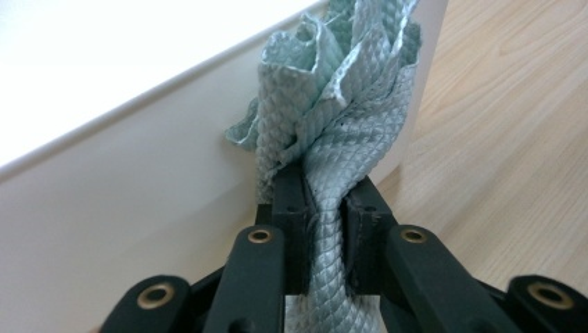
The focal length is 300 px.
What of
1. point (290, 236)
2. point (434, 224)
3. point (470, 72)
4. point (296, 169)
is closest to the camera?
point (290, 236)

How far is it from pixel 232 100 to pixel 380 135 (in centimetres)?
4.6

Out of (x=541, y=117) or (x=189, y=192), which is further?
(x=541, y=117)

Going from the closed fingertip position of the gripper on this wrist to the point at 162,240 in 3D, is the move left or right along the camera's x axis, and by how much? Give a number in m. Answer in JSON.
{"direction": "left", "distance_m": 0.060}

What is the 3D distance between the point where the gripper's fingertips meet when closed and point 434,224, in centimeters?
11.4

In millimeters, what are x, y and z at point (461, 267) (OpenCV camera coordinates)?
(33, 20, 60)

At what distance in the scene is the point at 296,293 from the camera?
7.8cm

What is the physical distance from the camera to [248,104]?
0.097m

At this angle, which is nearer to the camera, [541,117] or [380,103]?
[380,103]

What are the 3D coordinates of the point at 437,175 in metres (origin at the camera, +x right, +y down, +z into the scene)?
(0.100, 0.006, 0.210)

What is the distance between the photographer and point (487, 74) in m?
0.261

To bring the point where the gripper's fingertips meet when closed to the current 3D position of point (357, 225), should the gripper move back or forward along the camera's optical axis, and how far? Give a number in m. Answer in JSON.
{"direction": "back", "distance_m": 0.036}

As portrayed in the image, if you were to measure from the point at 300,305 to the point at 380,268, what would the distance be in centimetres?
2.4

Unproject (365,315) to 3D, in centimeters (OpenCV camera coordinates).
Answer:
(1.9, 4.0, 8.1)

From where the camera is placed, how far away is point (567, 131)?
21.3 cm

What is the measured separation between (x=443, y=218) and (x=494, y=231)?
0.094 feet

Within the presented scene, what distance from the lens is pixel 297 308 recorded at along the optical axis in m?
0.081

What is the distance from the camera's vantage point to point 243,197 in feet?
0.442

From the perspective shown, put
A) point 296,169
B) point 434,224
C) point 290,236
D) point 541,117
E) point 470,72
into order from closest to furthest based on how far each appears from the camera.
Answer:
1. point 290,236
2. point 296,169
3. point 434,224
4. point 541,117
5. point 470,72

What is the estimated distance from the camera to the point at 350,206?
0.266 ft

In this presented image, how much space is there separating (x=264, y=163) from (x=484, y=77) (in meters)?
0.250

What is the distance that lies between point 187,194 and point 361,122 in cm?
6.4

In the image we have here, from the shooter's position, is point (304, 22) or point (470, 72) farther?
point (470, 72)

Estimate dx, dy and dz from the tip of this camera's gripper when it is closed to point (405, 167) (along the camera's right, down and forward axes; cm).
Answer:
(7.2, -0.7, 10.5)

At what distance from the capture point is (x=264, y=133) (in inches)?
3.63

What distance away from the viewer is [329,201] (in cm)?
8.4
